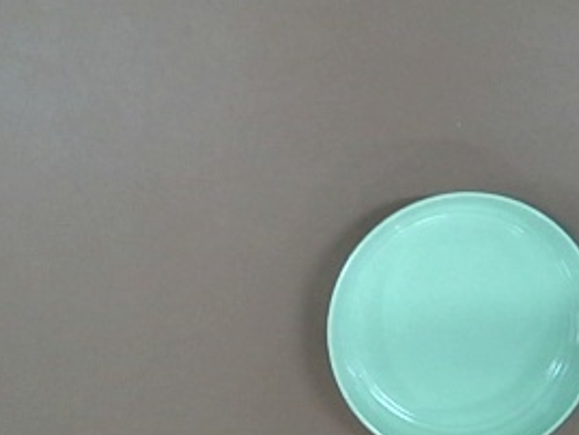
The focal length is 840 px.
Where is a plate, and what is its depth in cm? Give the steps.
Pixel: (465, 309)
Endpoints: (369, 424), (562, 231)
Apparent span = sqrt((562 - 369)**2 + (424 - 231)**2) = 273 px
Actual span ~ 19.8 cm
Depth = focal length * actual span / apparent span = 840 * 19.8 / 273 = 60.9 cm
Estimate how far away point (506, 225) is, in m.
0.613
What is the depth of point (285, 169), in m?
0.612
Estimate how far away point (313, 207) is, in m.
0.616
